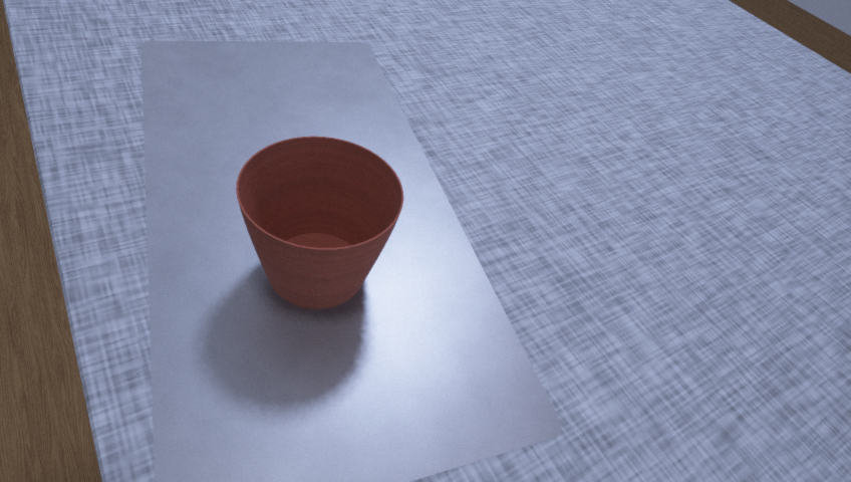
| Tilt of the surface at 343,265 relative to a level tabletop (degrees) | 80 |
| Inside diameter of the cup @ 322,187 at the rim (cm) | 9 |
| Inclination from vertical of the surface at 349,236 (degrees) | 15 |
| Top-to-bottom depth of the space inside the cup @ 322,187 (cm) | 7 |
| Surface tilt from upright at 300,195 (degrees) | 12 |
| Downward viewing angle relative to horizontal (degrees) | 46 |
